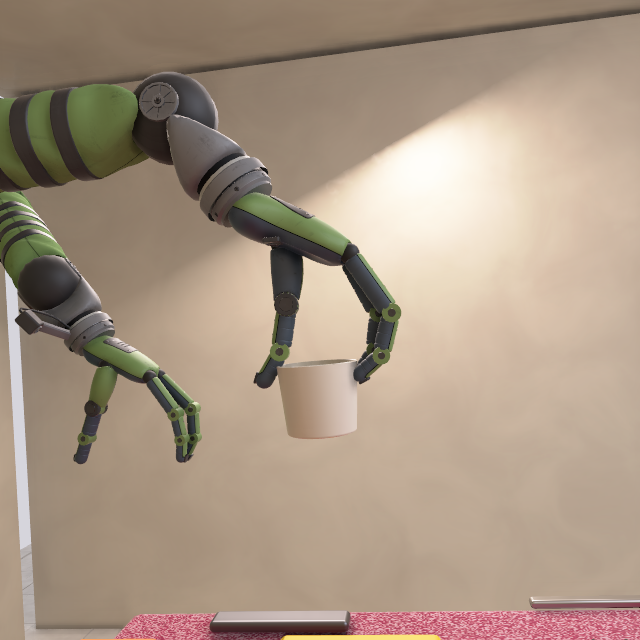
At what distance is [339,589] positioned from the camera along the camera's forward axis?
2.522 meters

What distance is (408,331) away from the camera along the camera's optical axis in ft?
8.222

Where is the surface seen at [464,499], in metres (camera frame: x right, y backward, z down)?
(0.599, -2.460, 0.744)

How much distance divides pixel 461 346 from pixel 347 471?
715mm

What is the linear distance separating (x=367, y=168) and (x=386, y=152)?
0.342 feet

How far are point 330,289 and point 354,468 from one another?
0.770m

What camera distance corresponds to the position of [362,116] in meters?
2.552

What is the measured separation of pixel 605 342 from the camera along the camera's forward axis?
7.872 feet

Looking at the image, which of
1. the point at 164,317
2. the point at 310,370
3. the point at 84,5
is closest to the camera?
the point at 310,370

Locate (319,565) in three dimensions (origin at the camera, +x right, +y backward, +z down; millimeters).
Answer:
(-2, -2535, 1048)

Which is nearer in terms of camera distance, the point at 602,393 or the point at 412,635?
the point at 412,635

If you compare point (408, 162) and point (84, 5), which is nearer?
point (84, 5)

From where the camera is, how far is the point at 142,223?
2.676 metres

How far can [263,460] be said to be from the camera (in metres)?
2.578

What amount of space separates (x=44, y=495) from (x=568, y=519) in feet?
7.493

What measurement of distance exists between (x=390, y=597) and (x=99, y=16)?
256.7 cm

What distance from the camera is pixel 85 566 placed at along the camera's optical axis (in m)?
2.677

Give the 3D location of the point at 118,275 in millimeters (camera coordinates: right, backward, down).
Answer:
(-911, -2686, -201)

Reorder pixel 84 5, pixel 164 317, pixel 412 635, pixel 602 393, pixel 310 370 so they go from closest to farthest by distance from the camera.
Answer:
pixel 310 370, pixel 412 635, pixel 84 5, pixel 602 393, pixel 164 317

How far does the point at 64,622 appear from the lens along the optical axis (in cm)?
268.5

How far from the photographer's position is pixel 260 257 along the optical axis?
102.33 inches

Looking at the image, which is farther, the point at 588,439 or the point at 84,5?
the point at 588,439

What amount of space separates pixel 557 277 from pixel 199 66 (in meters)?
1.806
